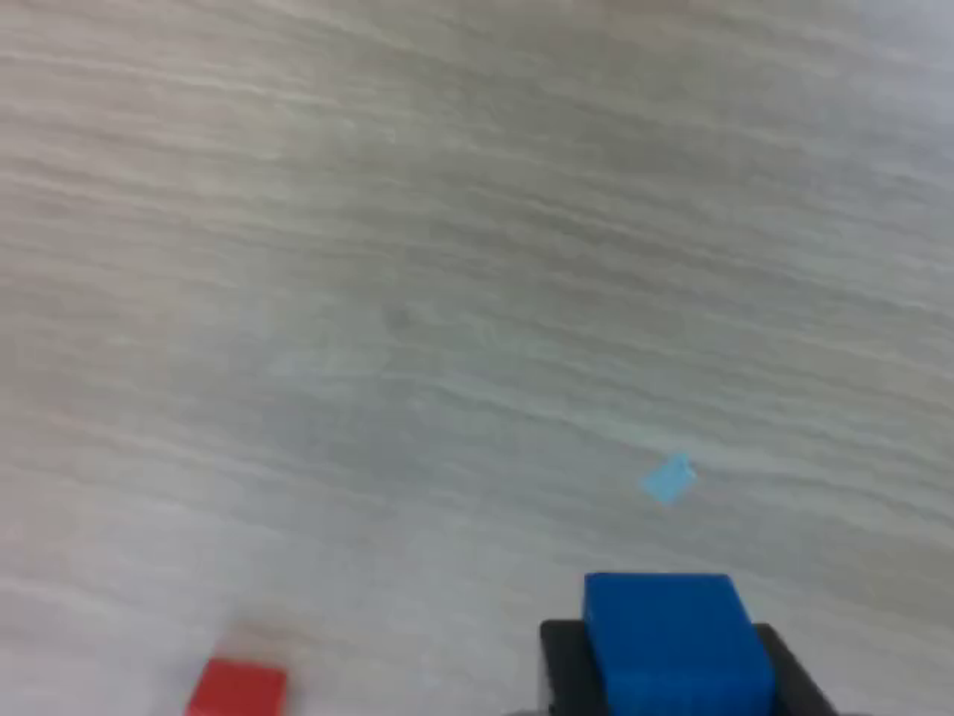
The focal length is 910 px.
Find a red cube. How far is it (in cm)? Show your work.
Pixel: (233, 686)
Edge pixels: (197, 686), (285, 686)
Size in the image = 285 - 197 = 88 px
Physical size ≈ 2.6 cm
Distance from the camera = focal length * physical size / size in the image = 910 * 2.6 / 88 = 26.9 cm
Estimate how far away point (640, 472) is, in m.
0.257
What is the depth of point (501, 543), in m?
0.270
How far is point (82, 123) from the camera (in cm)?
22.5
